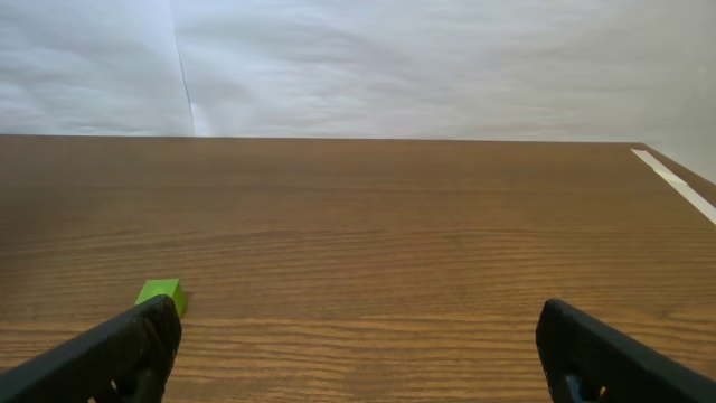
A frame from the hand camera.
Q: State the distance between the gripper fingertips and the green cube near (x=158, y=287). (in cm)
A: 26.6 centimeters
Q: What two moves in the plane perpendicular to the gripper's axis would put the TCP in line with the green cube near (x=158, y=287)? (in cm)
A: 16.9 centimeters to the left, then 13.0 centimeters down
